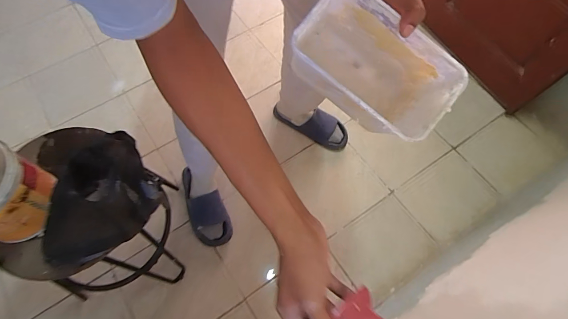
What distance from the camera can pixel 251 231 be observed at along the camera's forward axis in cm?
115.0

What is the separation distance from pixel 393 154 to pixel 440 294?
59.8 centimetres

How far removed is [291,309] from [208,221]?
0.76 m

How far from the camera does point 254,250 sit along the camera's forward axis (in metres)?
1.13

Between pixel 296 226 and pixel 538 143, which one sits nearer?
pixel 296 226

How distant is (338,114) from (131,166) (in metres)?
0.86

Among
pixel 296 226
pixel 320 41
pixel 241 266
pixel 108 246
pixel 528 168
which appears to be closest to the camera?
pixel 296 226

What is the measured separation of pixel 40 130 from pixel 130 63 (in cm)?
49.2

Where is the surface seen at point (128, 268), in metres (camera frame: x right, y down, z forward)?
(-0.515, 0.358, 1.106)

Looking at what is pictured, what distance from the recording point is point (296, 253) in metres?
0.36

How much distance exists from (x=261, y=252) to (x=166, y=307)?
1.094 feet

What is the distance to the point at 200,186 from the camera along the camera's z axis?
1097 mm

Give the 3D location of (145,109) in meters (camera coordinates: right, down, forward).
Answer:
(-0.548, -0.195, 1.290)

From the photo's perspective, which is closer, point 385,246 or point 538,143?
point 385,246

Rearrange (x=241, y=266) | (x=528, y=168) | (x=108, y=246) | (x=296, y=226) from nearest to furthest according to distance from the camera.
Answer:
(x=296, y=226) < (x=108, y=246) < (x=241, y=266) < (x=528, y=168)

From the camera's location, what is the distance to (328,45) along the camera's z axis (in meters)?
0.53

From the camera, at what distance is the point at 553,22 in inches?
41.33

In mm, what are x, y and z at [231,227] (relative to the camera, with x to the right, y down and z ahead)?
(-175, 221, 1113)

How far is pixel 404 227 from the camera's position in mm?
1180

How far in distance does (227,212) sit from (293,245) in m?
0.79

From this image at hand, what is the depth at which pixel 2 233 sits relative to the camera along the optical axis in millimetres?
585

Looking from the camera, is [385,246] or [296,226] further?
[385,246]

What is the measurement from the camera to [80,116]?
1.23m
